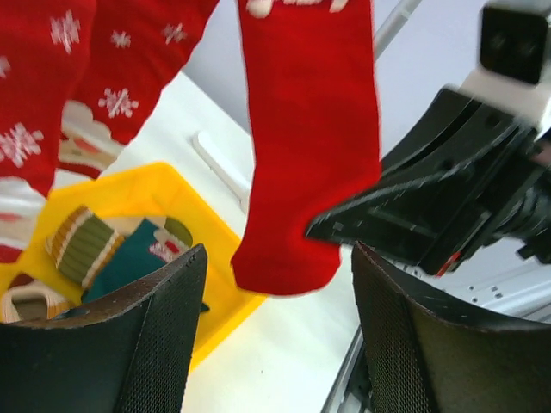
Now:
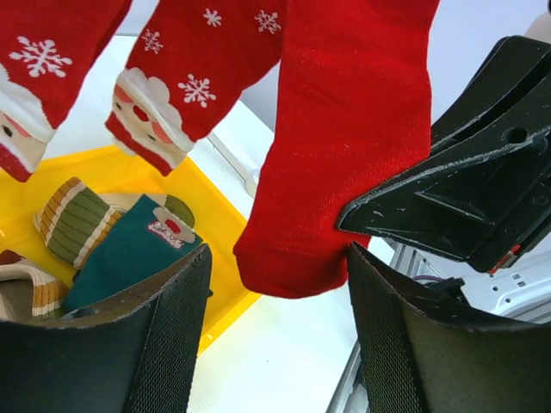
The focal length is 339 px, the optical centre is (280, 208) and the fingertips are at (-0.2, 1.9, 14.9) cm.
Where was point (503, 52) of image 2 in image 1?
[438, 103]
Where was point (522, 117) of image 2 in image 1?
[451, 151]
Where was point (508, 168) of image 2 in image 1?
[446, 190]
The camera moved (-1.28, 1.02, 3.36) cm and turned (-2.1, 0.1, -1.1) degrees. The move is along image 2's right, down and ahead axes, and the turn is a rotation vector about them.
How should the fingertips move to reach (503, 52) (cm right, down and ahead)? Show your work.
Same point in image 1: (438, 103)
Lens distortion: small
Without the rotation = (438, 103) rotated by (2.1, -0.1, 1.1) degrees = (441, 92)
Parallax in x = 441 - 503 = -62 px
Pixels from centre = 441 - 280 = 161 px
Depth = (focal length × move right - pixels from centre × move ahead) / parallax = (339 × (-1.28) - 161 × 3.36) / (-62) = (-433.92 - 540.96) / (-62) = -974.88 / (-62) = 15.7 cm
Right of the camera ≈ 10.5 cm
Down from the camera ≈ -7.3 cm
From the fingertips = (right, down, depth) - fingertips = (10.5, -7.3, 15.7) - (-0.2, 1.9, 14.9) = (10.7, -9.2, 0.8) cm
Between the fingers? no
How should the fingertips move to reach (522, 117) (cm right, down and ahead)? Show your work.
Same point in image 1: (451, 151)
Lens distortion: small
Without the rotation = (451, 151) rotated by (2.1, -0.1, 1.1) degrees = (453, 142)
Parallax in x = 453 - 522 = -69 px
Pixels from centre = 453 - 280 = 173 px
Depth = (focal length × move right - pixels from centre × move ahead) / parallax = (339 × (-1.28) - 173 × 3.36) / (-69) = (-433.92 - 581.28) / (-69) = -1015.2 / (-69) = 14.7 cm
Right of the camera = (x - centre x) × depth / focal length = (522 - 280) × 14.7 / 339 = 10.5 cm
Down from the camera = (y - centre y) × depth / focal length = (117 - 208) × 14.7 / 339 = -3.9 cm
From the fingertips = (right, down, depth) - fingertips = (10.5, -3.9, 14.7) - (-0.2, 1.9, 14.9) = (10.7, -5.8, -0.2) cm
Between the fingers? no
